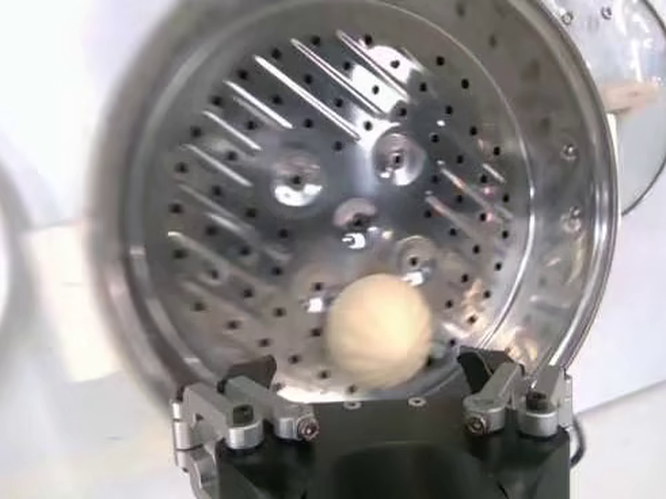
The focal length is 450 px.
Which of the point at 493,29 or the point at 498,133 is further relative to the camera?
the point at 498,133

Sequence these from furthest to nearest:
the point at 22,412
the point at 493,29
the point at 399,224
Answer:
the point at 22,412, the point at 399,224, the point at 493,29

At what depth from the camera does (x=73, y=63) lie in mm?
386

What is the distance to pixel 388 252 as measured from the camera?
0.309m

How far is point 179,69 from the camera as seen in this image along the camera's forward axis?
0.830 ft

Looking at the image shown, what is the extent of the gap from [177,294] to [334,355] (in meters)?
0.106

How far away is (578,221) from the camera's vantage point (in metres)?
0.285

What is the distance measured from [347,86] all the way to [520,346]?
8.10 inches

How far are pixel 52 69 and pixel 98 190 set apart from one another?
0.813 feet

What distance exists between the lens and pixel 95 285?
229mm

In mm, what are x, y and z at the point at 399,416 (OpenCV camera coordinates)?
(23, 58, 154)

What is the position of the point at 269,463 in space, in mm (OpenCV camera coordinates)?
(-19, 64, 134)

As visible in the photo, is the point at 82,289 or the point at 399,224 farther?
the point at 399,224

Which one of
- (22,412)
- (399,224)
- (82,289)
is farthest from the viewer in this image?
(22,412)

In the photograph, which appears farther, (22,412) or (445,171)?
(22,412)

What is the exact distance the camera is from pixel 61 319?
23.1 cm

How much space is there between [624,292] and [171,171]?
524 mm

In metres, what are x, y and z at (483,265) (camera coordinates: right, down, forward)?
(0.110, 0.011, 0.325)

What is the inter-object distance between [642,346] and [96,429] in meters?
0.617

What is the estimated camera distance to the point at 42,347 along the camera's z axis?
403 mm

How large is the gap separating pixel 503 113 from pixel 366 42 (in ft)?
0.348

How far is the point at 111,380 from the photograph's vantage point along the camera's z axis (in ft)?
1.383

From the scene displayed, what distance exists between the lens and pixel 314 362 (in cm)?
31.2
